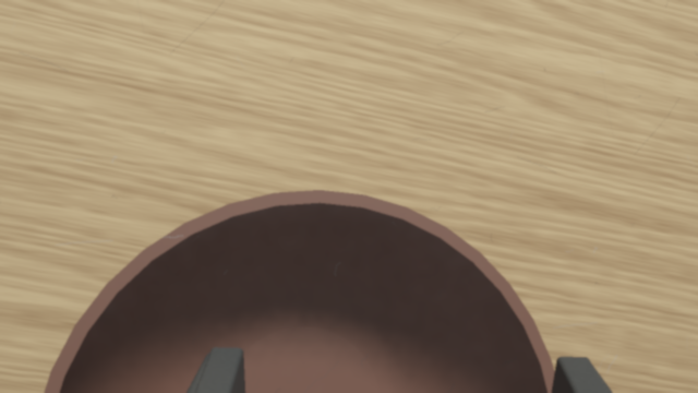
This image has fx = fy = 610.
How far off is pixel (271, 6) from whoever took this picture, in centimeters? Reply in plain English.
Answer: Somewhere near 18.6 centimeters.
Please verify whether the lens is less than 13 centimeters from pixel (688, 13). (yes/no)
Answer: No.
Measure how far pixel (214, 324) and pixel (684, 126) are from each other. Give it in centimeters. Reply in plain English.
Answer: I'd say 16.7 centimeters.
